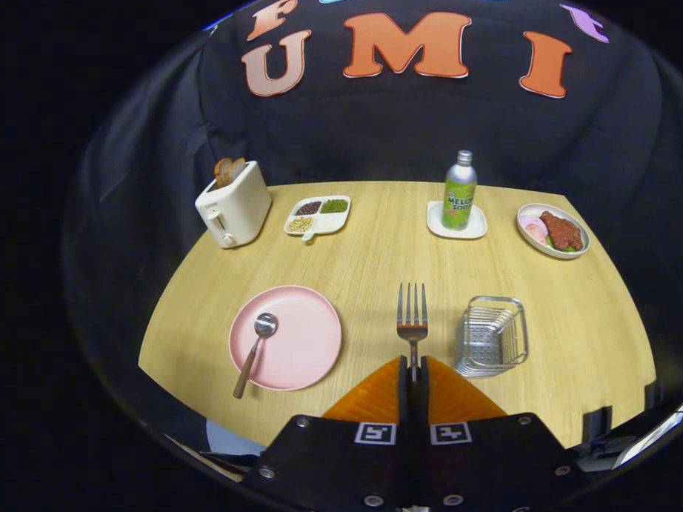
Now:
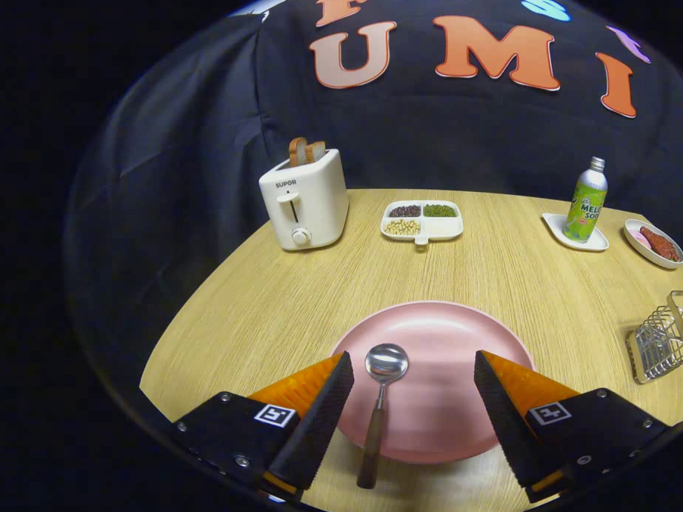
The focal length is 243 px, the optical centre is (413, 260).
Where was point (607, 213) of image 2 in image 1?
[516, 196]
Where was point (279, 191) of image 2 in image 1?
[208, 210]
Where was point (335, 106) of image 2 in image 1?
[265, 111]
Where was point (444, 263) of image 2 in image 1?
[322, 253]
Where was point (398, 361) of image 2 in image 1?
[269, 324]
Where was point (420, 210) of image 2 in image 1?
[319, 207]
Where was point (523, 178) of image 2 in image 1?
[431, 165]
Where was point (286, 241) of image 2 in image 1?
[220, 243]
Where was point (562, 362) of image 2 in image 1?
[380, 337]
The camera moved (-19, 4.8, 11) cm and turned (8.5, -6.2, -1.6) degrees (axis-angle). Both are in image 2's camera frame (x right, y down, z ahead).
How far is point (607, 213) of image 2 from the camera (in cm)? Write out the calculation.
Match in image 1: (516, 196)
Lens distortion: too large to triangulate
Depth by eye ≈ 54.3 cm
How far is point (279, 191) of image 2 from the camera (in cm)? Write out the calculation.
Match in image 1: (208, 210)
Lens distortion: too large to triangulate
Depth by eye ≈ 33.4 cm
